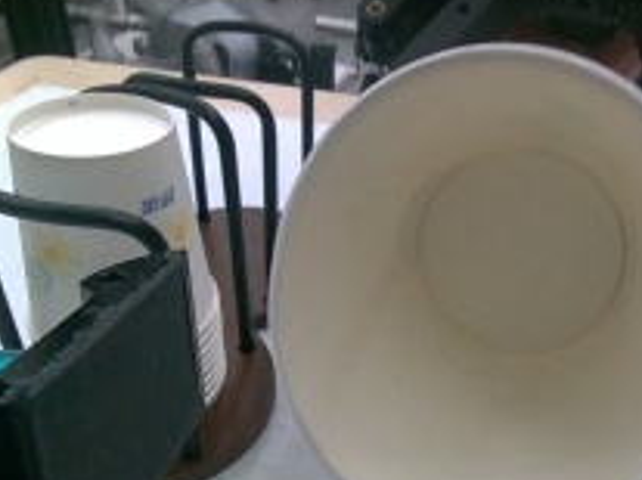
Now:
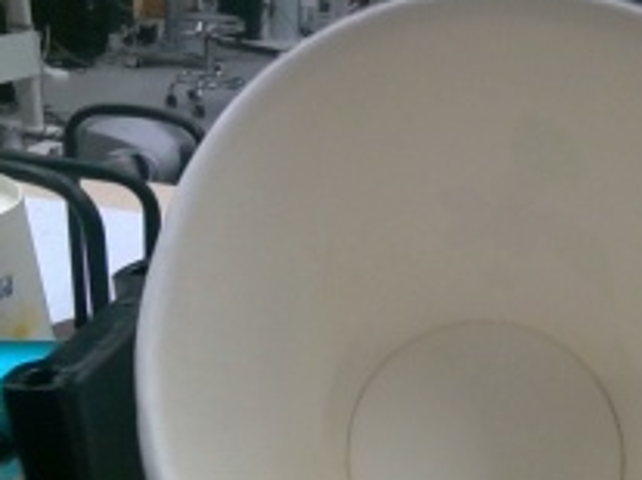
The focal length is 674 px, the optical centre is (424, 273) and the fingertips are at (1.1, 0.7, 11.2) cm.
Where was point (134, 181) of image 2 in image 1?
[249, 96]
